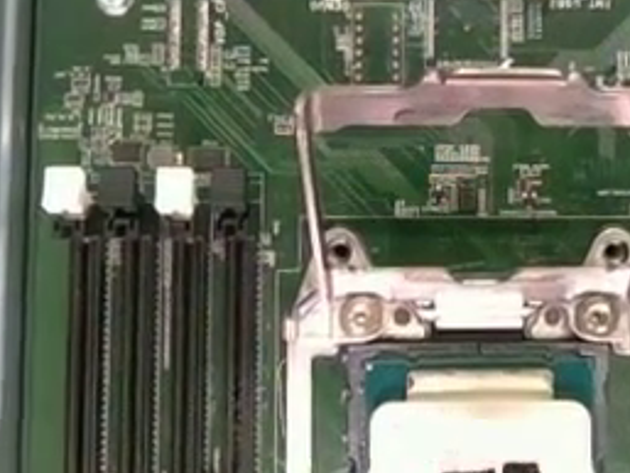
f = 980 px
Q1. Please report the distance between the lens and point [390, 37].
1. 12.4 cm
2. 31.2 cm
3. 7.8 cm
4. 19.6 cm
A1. 4

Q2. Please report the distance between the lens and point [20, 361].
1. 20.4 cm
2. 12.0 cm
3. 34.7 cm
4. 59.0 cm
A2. 1

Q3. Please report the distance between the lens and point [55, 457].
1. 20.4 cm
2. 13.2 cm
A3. 1

